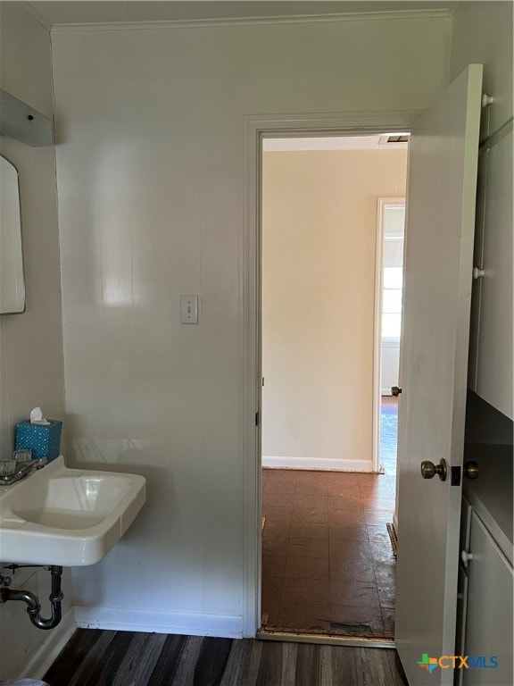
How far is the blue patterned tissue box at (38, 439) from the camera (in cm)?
170.8
